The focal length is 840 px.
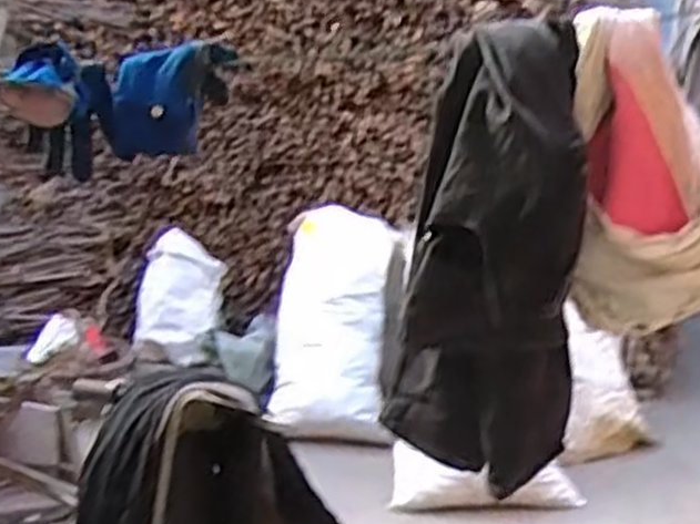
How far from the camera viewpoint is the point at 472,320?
0.91 metres

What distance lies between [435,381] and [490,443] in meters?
0.11

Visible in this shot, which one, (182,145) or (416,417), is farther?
(416,417)

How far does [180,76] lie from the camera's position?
955 mm

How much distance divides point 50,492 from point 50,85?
49.10 inches

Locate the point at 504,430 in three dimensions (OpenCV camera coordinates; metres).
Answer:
(0.197, 0.216, 1.097)

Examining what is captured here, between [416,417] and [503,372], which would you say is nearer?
[503,372]

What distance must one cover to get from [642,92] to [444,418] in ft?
1.60

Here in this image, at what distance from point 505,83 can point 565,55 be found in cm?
7.8

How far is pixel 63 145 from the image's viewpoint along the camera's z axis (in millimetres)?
1056

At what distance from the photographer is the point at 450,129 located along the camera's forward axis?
3.004ft

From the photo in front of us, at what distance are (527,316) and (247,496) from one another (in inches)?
15.34

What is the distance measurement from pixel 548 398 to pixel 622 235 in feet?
0.93

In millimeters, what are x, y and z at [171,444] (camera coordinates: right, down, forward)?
(-208, 213, 979)

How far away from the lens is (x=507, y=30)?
2.986ft

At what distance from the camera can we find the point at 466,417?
1118mm

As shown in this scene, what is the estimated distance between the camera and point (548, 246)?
0.85m

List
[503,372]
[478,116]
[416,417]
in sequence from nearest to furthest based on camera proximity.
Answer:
[478,116] → [503,372] → [416,417]

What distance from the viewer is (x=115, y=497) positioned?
1046 millimetres

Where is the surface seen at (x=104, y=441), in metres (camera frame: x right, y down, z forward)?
(-0.331, 0.243, 1.130)

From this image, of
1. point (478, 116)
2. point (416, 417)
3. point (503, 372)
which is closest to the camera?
point (478, 116)

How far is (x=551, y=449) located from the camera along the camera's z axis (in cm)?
114.1

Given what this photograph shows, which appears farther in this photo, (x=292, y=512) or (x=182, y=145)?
(x=292, y=512)
